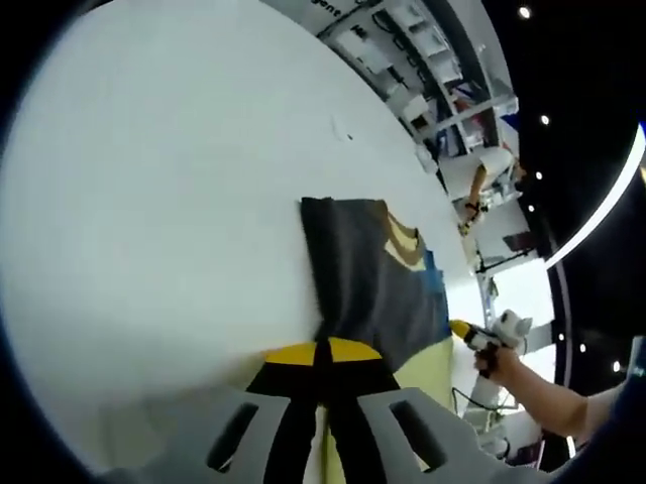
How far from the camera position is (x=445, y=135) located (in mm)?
2685

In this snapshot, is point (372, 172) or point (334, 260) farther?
point (372, 172)

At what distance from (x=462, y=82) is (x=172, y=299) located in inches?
127.99

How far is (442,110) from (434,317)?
3080 mm

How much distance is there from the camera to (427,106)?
1.798m

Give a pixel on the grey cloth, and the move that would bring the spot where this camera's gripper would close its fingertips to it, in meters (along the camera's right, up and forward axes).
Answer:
(368, 282), offset (0.037, 0.016, 0.047)

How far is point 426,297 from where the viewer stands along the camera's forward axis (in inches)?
11.20

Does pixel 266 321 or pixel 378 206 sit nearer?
pixel 266 321

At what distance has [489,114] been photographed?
1.726 meters

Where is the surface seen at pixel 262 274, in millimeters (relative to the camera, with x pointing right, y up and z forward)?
(-36, -19, 115)

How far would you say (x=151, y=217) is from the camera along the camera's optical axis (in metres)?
0.075

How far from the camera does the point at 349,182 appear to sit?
0.751 ft

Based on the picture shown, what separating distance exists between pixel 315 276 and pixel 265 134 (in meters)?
0.118

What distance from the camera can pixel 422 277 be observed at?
11.76 inches

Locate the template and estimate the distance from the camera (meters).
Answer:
[429, 363], 0.245 meters

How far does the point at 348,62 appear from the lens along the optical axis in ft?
4.451

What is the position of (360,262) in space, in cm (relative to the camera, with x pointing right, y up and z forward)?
(2.8, -1.8, 17.8)

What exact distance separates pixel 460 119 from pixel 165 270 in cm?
263.6

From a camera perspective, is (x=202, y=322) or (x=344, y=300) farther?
(x=344, y=300)
